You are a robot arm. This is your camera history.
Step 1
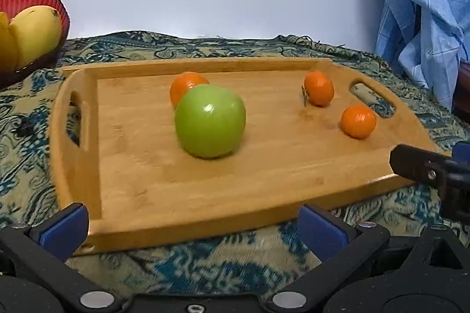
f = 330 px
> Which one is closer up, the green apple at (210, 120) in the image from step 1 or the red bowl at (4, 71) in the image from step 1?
green apple
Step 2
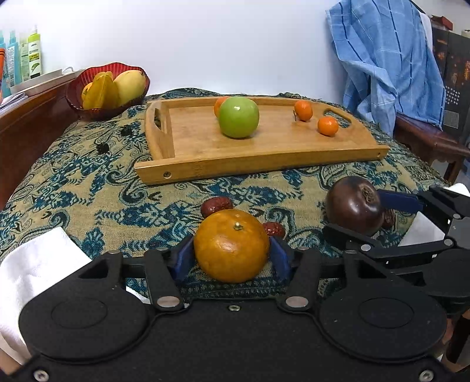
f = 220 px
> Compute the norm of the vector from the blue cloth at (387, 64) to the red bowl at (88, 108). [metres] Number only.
0.980
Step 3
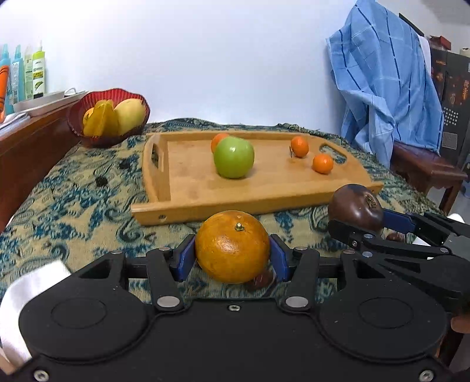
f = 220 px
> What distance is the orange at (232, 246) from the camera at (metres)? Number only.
0.127
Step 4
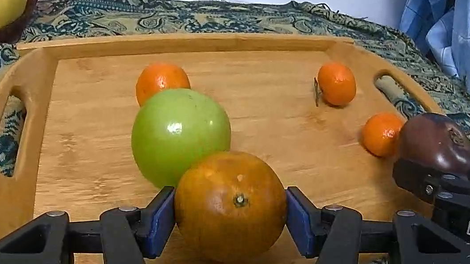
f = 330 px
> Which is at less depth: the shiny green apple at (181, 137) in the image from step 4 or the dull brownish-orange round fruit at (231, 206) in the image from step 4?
dull brownish-orange round fruit
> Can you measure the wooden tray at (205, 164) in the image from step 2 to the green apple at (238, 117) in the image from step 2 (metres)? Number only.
0.097
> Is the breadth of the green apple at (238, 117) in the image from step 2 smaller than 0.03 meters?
No.
